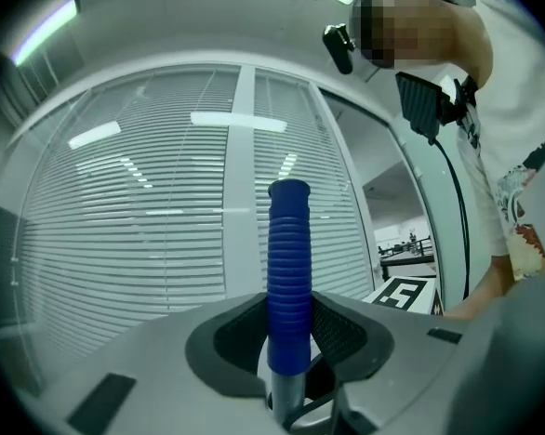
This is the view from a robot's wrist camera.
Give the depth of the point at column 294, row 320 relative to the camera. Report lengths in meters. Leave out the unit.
0.074

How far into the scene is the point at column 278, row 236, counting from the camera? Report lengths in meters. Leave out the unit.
0.085

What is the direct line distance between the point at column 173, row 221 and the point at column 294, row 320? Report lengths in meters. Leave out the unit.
0.387

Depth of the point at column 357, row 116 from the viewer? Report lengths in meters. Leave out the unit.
1.005

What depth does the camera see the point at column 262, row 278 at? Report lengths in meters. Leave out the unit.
0.333

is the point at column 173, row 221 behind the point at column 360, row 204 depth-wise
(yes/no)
No

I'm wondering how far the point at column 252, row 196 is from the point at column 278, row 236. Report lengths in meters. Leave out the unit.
0.323

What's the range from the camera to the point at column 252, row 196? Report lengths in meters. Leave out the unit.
0.394

